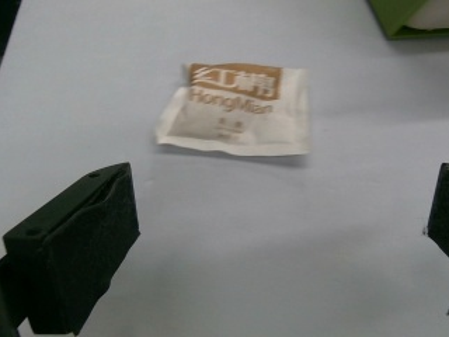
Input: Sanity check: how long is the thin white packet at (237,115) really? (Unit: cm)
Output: 6.5 cm
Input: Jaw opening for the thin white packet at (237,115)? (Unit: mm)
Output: 43 mm
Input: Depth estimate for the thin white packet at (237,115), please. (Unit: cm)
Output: 13.6 cm
